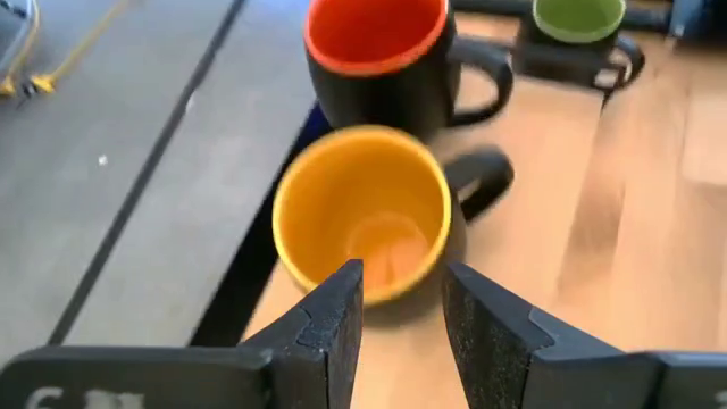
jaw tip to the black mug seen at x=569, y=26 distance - 39.0 centimetres
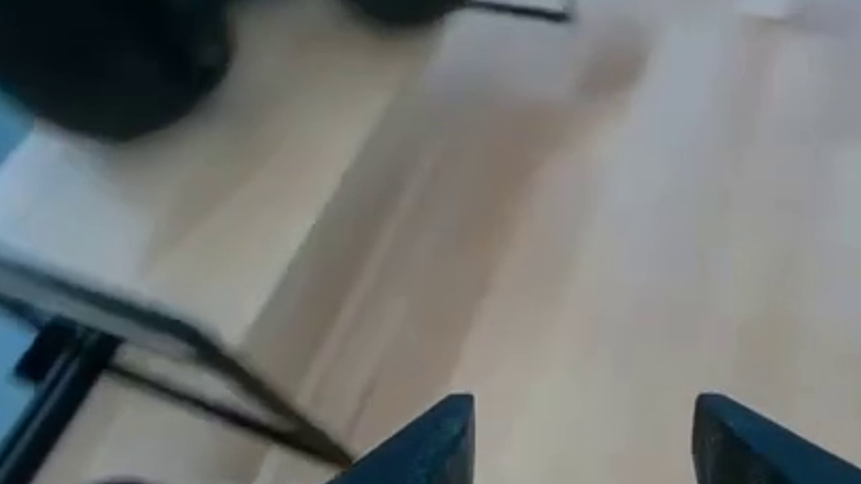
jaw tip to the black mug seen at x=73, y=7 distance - 28.6 centimetres
